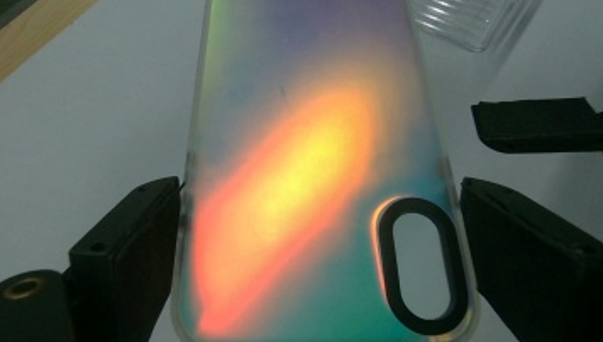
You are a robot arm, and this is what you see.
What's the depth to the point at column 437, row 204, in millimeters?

Approximately 89mm.

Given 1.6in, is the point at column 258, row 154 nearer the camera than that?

No.

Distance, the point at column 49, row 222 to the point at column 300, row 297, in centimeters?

Approximately 27.3cm.

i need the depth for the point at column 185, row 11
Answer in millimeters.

Approximately 363mm.

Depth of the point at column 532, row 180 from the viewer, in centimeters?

Approximately 27.2cm.

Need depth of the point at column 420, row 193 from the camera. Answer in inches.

Approximately 3.5in.

